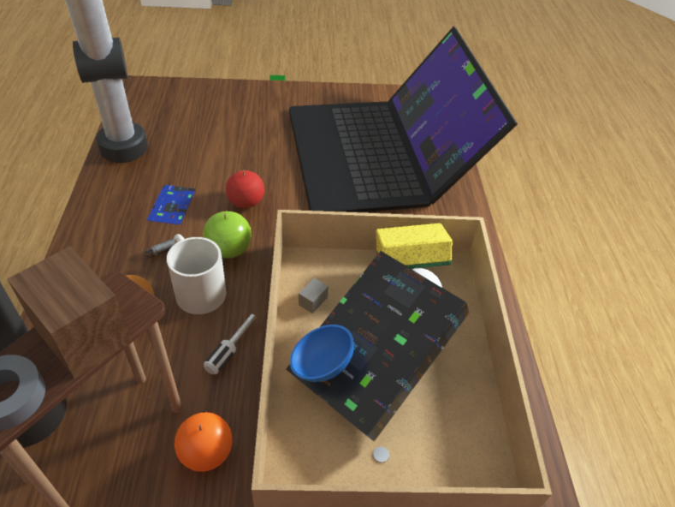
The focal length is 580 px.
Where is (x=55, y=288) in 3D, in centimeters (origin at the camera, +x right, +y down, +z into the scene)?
(-24.0, 2.9, 49.7)

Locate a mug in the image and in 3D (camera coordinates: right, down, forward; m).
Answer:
(200,286), at (-0.178, 0.043, 0.761)

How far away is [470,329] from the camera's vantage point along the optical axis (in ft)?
2.650

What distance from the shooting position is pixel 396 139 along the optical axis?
107.8 cm

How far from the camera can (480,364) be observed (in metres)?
0.770

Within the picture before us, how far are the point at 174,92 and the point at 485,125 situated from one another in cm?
61.9

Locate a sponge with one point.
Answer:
[416,245]

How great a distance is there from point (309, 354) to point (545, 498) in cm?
29.8

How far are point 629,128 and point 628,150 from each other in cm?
17.8

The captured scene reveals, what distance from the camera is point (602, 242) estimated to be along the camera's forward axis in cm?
212.4

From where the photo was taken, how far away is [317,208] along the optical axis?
942mm

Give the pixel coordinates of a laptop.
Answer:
[402, 136]

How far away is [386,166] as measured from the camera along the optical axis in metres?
1.022

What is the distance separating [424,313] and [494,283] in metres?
0.136

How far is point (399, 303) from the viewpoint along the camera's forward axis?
711mm

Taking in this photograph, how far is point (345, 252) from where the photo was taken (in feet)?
2.928

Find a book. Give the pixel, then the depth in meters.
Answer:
[387,341], 0.692 meters

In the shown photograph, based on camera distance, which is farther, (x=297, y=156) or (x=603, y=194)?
(x=603, y=194)

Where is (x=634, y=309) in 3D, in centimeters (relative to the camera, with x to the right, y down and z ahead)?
(97.6, 18.4, 192.0)

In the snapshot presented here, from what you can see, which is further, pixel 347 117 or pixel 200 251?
pixel 347 117

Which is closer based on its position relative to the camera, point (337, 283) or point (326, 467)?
point (326, 467)
